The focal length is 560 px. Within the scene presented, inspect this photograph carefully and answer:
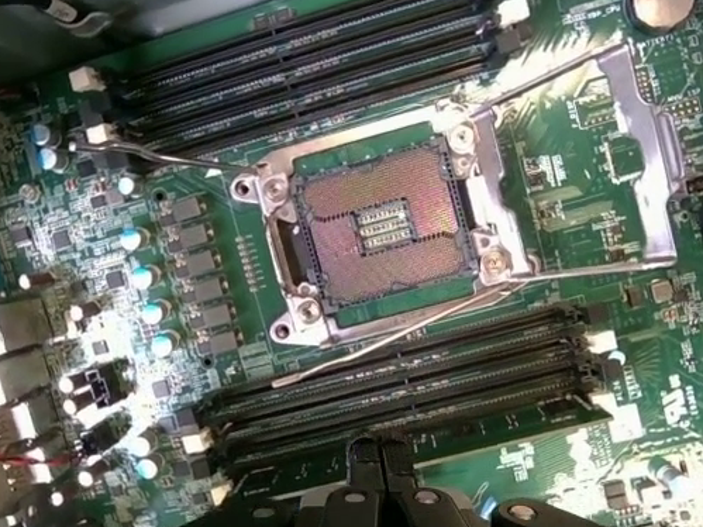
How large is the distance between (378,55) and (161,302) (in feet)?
0.40

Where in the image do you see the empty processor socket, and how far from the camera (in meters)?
(382,228), 0.206 meters

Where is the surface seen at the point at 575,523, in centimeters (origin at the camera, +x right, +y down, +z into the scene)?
(3.9, 4.5, 9.5)

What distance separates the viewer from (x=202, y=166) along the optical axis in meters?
0.21

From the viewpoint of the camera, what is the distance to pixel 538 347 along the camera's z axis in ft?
0.67

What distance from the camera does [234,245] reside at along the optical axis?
0.21 metres

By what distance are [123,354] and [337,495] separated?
5.55 inches

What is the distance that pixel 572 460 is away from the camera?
0.683ft

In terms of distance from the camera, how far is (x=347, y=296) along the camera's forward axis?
0.681ft

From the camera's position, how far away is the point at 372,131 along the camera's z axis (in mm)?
206

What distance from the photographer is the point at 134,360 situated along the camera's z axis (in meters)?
0.22

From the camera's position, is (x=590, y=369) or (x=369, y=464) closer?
(x=369, y=464)

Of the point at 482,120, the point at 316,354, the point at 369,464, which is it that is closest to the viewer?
the point at 369,464

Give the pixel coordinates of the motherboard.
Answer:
(565, 209)

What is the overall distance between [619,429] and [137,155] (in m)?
0.21

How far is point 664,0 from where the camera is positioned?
7.65 inches

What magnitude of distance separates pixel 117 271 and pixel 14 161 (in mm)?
60

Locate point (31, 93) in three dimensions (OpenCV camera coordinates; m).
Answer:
(-0.124, -0.066, 0.213)
